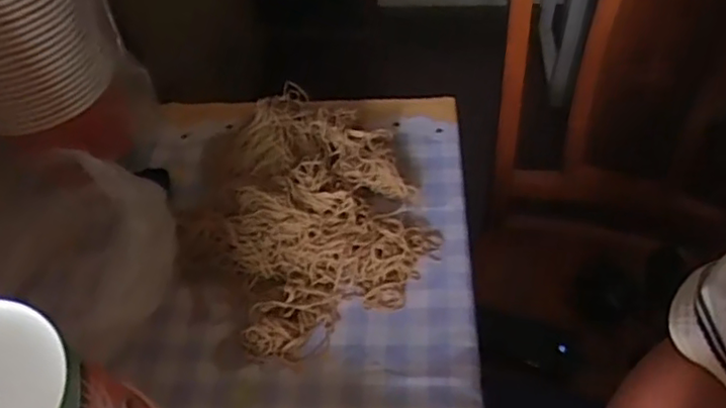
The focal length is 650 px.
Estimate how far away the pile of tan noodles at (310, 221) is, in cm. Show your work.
Opposite edges: (287, 82), (400, 307)
True size ≈ 28.2 cm
Apparent size = √((400 - 287)² + (307 - 82)²) = 252 px
Distance from the camera = focal length · true size / apparent size = 650 · 28.2 / 252 = 72.7 cm
